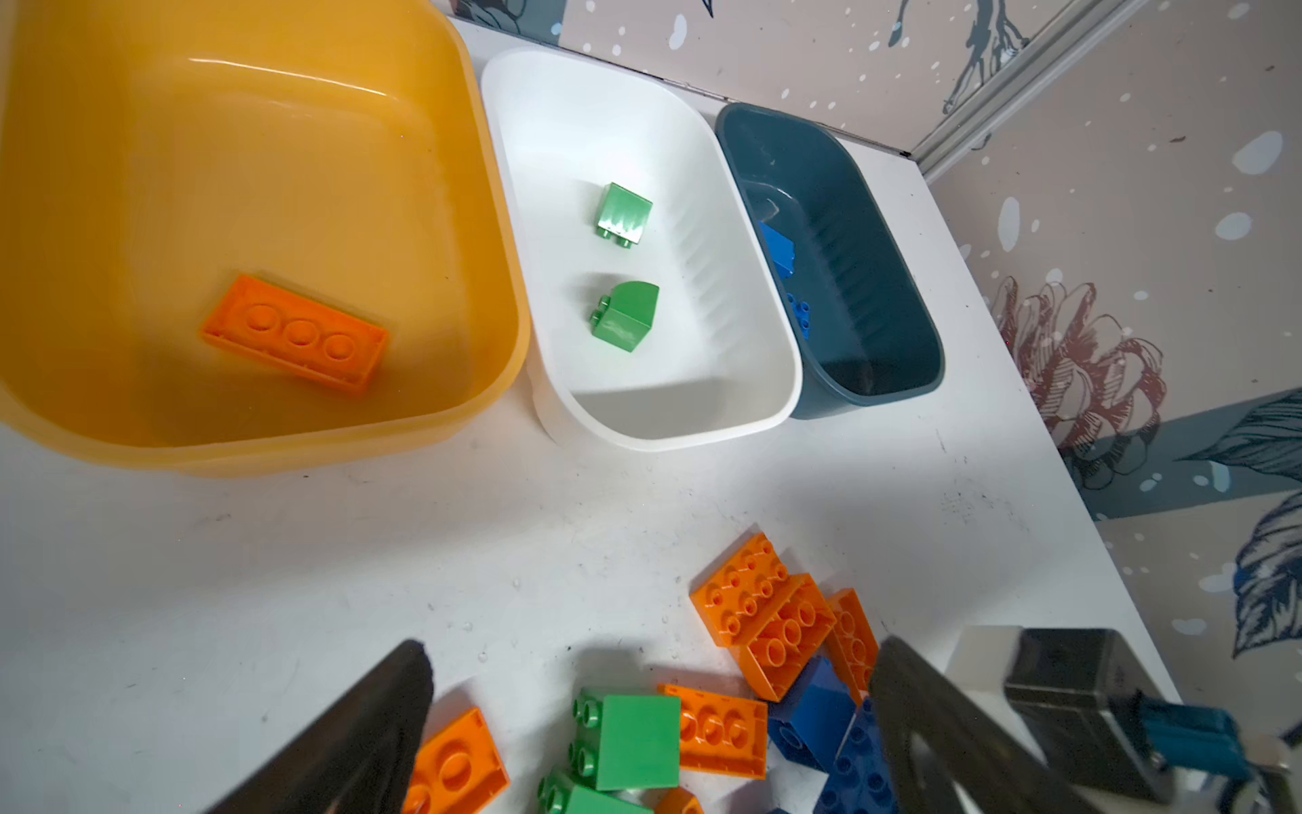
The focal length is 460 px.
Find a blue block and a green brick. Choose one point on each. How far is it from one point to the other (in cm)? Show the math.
Blue block: at (811, 716), depth ≈ 24.2 cm
Green brick: at (626, 744), depth ≈ 19.7 cm
Offset in the image plane ≈ 9.7 cm
Depth offset = 24.2 − 19.7 = 4.5 cm
Straight-line distance = √(offset in the image plane² + depth offset²) = √(9.7² + 4.5²) = 10.7 cm
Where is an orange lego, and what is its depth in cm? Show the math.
Position in the image: (264, 323)
Opposite edges: (282, 368), (308, 299)
Apparent size = √((308 − 282)² + (368 − 299)²) = 74 px
True size ≈ 3.4 cm
Distance = focal length × true size / apparent size = 460 × 3.4 / 74 = 21.1 cm
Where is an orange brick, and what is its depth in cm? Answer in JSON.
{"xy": [725, 724], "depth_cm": 24.0}
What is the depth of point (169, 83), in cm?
23.1
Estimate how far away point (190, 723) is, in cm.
16.4
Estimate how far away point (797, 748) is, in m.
0.25
